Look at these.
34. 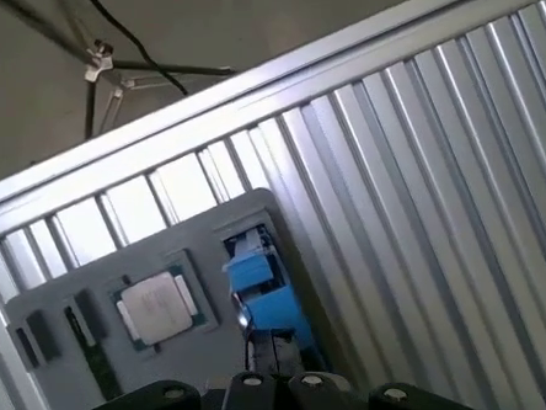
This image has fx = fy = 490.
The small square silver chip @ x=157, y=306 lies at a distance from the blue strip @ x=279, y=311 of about 15.6 cm.
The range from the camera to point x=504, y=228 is 36.0 cm.
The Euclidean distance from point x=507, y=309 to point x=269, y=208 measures 18.5 cm.
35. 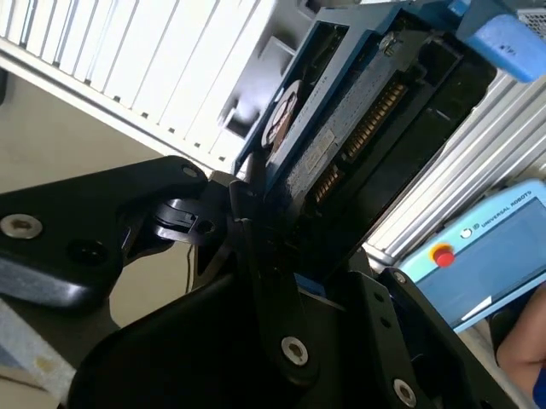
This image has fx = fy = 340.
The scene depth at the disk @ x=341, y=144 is 10.4 cm.
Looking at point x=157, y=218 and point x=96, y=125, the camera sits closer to point x=157, y=218.
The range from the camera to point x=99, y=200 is 8.1 cm.
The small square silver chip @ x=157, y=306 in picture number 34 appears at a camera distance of 32.0 cm.
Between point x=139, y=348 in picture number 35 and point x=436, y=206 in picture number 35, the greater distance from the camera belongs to point x=436, y=206 in picture number 35.
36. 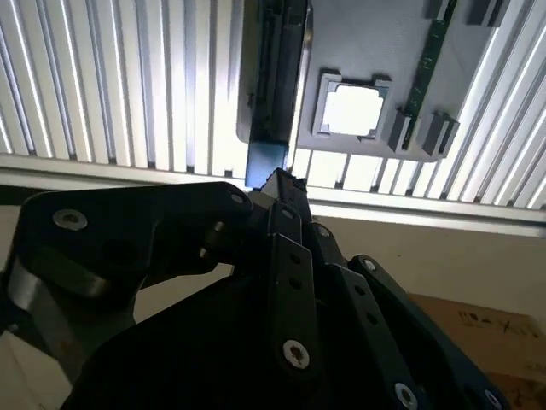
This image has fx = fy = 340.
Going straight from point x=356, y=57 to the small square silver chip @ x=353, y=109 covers 4.2 cm.
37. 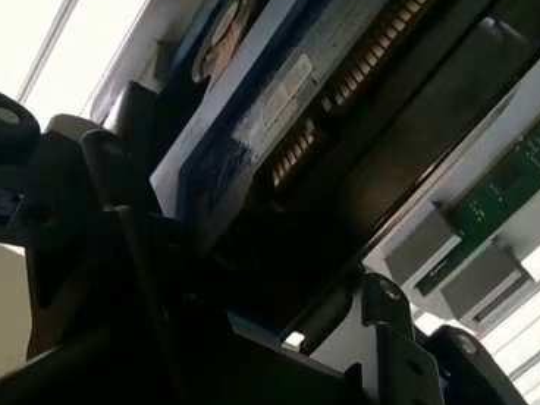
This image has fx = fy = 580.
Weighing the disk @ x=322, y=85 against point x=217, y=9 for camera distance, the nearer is the disk @ x=322, y=85.
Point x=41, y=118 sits 23.2 cm from the camera.
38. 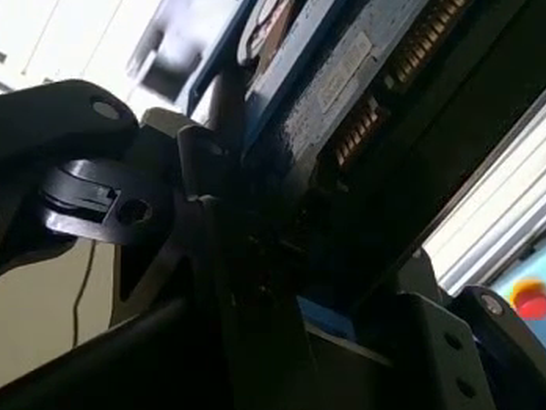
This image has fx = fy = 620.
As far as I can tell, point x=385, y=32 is 10.6 cm from the camera.
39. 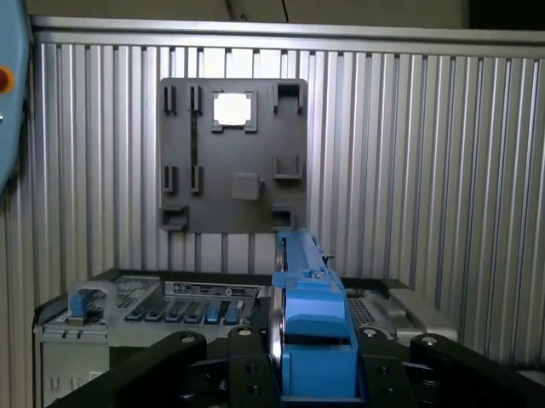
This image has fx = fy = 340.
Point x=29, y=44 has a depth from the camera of 44.0 cm.
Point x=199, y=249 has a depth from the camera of 48.4 cm.
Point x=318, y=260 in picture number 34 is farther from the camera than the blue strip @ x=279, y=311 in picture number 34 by 16.1 cm.
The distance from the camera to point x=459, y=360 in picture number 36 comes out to 8.7 cm.
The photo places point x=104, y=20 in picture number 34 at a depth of 110.8 cm.
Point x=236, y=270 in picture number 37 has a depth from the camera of 9.7 cm.
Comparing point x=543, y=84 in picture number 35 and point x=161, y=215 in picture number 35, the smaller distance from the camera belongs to point x=161, y=215 in picture number 35.
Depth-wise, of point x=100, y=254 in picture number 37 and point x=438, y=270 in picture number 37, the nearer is point x=100, y=254 in picture number 37.
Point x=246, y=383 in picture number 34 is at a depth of 11.6 cm.
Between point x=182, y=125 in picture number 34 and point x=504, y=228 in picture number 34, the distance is 24.0 cm.
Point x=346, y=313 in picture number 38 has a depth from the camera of 11.7 cm.
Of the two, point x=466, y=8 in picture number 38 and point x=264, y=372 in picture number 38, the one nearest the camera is point x=264, y=372 in picture number 38.
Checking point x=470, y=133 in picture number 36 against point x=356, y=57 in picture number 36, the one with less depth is point x=356, y=57 in picture number 36.
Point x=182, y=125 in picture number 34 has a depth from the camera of 33.9 cm.
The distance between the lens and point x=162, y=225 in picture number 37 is 9.9 cm.
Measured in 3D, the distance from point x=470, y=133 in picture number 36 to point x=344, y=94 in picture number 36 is 14.2 cm.
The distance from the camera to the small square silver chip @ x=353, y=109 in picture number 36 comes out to 29.6 cm.
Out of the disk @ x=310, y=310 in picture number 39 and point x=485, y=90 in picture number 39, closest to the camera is the disk @ x=310, y=310 in picture number 39.
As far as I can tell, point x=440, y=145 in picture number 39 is 47.9 cm from the camera.
